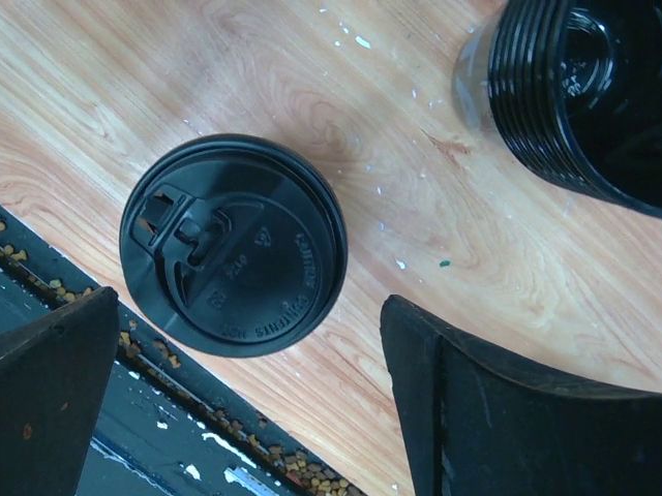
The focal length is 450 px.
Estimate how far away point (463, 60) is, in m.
0.198
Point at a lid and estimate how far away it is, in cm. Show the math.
Location: (233, 243)
Edges: (120, 245), (345, 245)
Apparent size = 345 - 120 = 225 px
Actual size ≈ 8.5 cm
Distance from the camera = focal length × actual size / apparent size = 450 × 8.5 / 225 = 17.0 cm
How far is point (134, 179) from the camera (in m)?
0.264
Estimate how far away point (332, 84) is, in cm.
23.9
